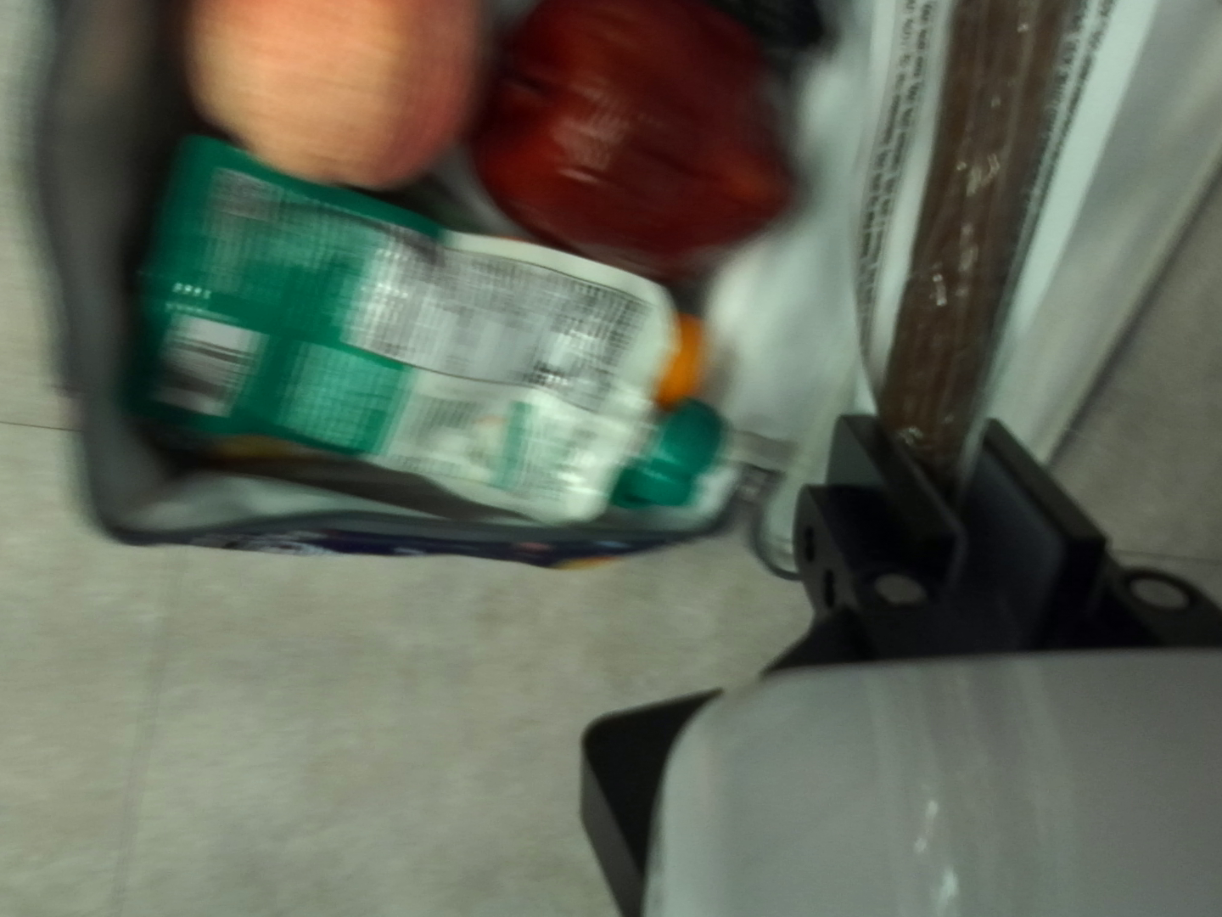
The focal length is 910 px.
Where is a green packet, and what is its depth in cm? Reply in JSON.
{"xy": [396, 342], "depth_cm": 23.1}
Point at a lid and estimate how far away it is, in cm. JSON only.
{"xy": [685, 444], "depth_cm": 25.0}
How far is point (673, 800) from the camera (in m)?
0.076
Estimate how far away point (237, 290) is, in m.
0.210
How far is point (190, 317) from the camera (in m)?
0.208
